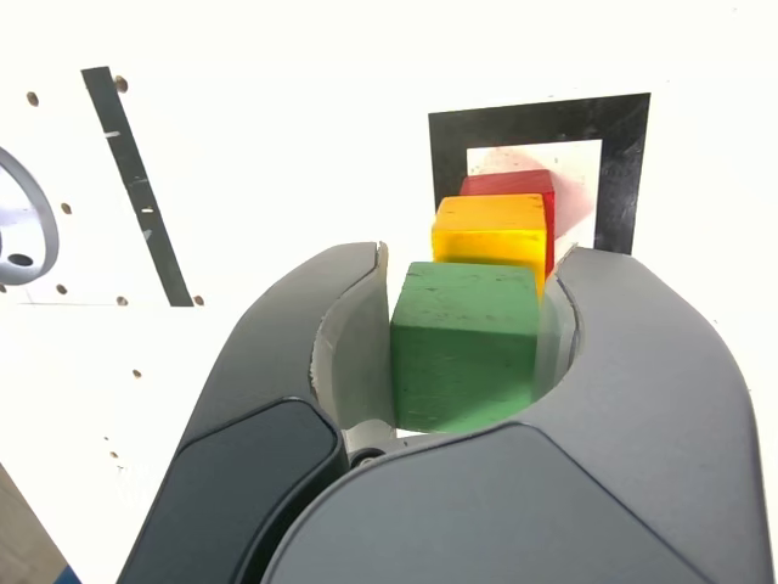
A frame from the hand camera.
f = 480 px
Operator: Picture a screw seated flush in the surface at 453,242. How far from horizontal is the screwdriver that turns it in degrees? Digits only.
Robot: 86
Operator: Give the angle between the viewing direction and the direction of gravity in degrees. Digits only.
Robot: 31
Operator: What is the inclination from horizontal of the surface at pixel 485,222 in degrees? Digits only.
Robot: 84
